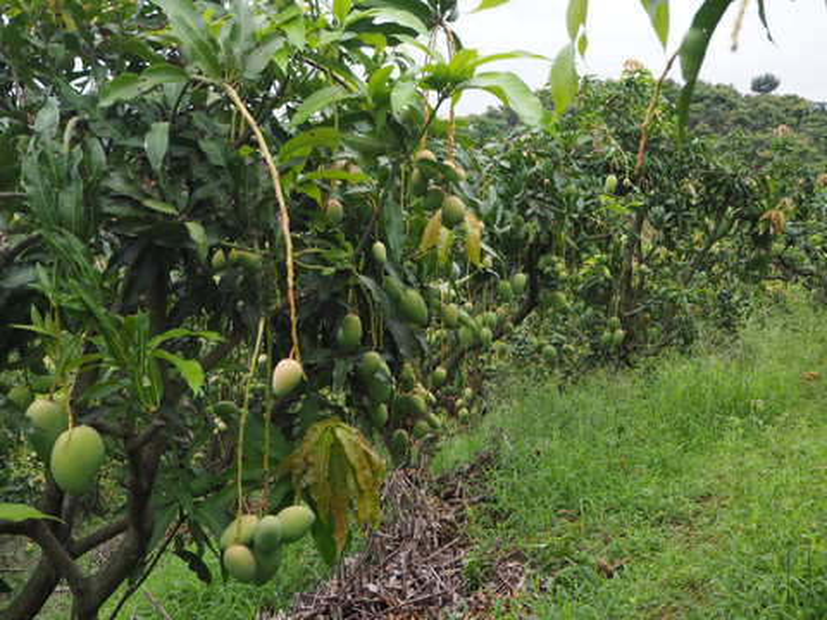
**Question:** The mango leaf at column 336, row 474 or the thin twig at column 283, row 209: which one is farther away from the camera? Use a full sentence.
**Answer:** Of the mango leaf at column 336, row 474 and the thin twig at column 283, row 209, the more distant from the viewpoint is the mango leaf.

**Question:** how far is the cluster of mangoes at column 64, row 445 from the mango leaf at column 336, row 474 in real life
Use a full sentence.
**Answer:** The real-world distance between the mango leaf at column 336, row 474 and the cluster of mangoes at column 64, row 445 is approximately 0.41 m.

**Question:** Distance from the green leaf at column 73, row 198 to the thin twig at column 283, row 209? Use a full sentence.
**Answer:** The straight-line distance between the thin twig at column 283, row 209 and the green leaf at column 73, row 198 is 0.45 m.

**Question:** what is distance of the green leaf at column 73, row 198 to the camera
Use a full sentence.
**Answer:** Looking through the camera, the green leaf at column 73, row 198 is about 1.69 m away.

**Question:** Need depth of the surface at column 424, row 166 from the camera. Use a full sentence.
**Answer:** From the lens, the surface at column 424, row 166 is about 1.74 m away.

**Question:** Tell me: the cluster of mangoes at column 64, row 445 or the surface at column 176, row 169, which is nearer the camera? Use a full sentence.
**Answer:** Between the cluster of mangoes at column 64, row 445 and the surface at column 176, row 169, the lens is nearest to the cluster of mangoes at column 64, row 445.

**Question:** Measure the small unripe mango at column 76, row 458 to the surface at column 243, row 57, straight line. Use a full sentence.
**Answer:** Taking depth into account, the small unripe mango at column 76, row 458 and the surface at column 243, row 57 are 0.64 m apart.

